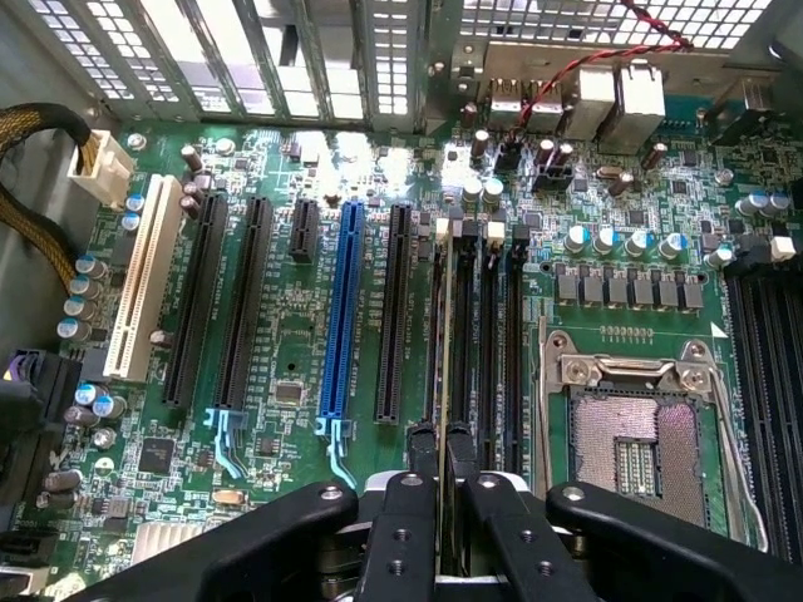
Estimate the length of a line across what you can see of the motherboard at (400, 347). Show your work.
True size: about 26.9 cm
Opposite edges: (74, 361), (733, 334)
Apparent size = sqrt((733 - 74)^2 + (361 - 334)^2) = 660 px
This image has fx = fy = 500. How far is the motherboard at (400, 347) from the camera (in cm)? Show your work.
Depth = focal length * true size / apparent size = 500 * 26.9 / 660 = 20.4 cm
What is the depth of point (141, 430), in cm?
19.1
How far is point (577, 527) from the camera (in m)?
0.10
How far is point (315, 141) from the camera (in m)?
0.23
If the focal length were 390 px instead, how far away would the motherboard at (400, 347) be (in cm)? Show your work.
Depth = focal length * true size / apparent size = 390 * 26.9 / 660 = 15.9 cm
